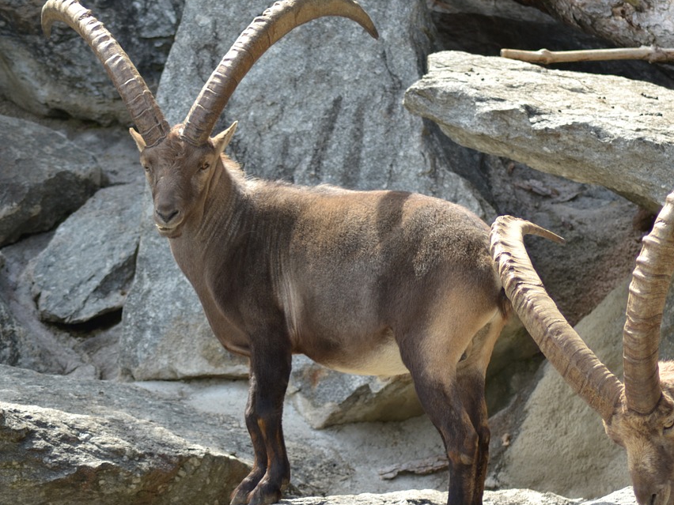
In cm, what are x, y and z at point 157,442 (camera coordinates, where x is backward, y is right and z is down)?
(-1286, -102, 108)

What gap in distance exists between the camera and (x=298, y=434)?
1620 centimetres

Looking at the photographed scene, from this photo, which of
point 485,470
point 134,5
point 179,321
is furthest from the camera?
point 134,5

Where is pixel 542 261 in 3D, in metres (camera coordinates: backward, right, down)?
(-17.46, 1.59, 0.07)

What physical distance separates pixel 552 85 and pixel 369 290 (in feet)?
13.6

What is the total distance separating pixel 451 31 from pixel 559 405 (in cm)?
860

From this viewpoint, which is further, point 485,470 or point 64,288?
point 64,288

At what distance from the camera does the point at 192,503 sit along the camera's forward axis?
1301 cm

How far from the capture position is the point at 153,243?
18090 mm

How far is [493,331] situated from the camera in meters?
10.7

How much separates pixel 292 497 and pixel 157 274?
4.72 metres

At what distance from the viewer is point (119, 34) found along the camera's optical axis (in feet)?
77.5

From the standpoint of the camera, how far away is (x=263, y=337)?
1133 centimetres

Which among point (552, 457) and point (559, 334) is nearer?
point (559, 334)

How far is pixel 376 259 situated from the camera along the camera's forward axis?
1098cm

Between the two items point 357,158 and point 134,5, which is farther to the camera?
point 134,5

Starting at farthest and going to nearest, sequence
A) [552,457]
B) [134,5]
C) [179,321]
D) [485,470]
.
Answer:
[134,5], [179,321], [552,457], [485,470]

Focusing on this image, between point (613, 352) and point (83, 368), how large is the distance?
5.31m

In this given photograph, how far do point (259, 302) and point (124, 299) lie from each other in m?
8.09

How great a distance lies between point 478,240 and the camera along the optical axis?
10.6 metres

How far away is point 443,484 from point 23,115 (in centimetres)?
1099

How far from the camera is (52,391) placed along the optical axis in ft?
45.8

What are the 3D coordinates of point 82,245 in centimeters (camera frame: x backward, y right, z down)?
(-2058, -231, -6)
